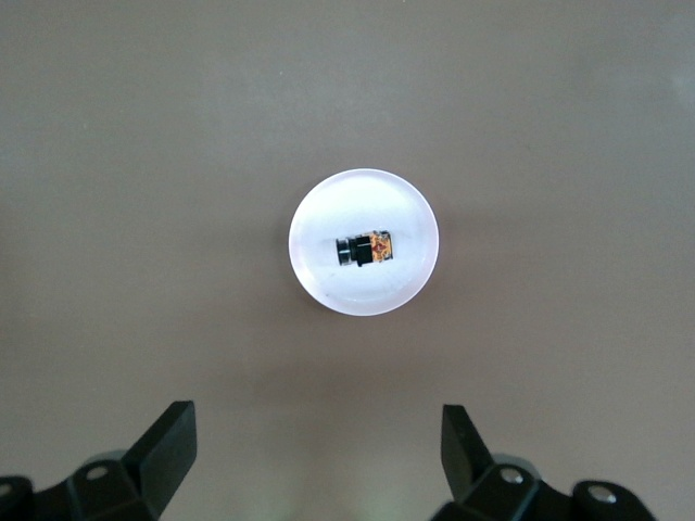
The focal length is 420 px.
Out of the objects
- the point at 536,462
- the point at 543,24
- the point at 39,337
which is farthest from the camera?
the point at 536,462

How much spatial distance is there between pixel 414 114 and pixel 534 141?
0.152 metres

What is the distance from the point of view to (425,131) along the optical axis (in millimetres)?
506

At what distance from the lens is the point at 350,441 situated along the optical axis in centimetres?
59.8

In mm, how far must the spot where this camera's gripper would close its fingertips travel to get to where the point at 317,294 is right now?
372

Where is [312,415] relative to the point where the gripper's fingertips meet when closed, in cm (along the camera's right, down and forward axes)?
(-4.2, 15.4, 42.3)

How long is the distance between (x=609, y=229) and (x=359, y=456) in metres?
0.459

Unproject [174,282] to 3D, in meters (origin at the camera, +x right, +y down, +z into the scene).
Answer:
(-0.227, 0.026, 0.540)

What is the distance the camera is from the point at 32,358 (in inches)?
21.97

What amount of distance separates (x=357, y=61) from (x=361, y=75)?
0.62 inches

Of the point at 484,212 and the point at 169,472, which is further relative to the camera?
the point at 484,212

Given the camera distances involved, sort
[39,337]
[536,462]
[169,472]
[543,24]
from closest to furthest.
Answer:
1. [169,472]
2. [543,24]
3. [39,337]
4. [536,462]

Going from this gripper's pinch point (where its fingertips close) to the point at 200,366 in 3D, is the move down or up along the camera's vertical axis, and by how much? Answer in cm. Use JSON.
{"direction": "down", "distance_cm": 8.1}

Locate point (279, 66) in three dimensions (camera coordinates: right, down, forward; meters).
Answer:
(-0.082, -0.227, 0.485)

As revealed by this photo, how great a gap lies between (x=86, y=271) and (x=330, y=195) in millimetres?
328

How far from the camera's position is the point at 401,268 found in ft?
1.776

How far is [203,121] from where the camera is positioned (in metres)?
0.496

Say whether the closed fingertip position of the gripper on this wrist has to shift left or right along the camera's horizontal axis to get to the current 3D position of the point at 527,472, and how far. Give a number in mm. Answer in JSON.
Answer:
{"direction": "right", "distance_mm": 56}

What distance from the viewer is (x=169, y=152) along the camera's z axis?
19.82 inches

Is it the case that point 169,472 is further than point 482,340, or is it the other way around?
point 482,340

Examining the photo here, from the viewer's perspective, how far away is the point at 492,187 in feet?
1.714

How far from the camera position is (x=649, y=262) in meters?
0.548

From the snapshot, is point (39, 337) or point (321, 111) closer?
point (321, 111)

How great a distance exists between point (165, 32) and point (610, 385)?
2.398 ft

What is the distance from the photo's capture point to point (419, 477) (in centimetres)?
61.4

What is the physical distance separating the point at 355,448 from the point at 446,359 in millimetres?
185

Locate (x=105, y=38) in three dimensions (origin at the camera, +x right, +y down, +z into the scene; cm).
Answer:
(-27.8, -25.4, 47.3)
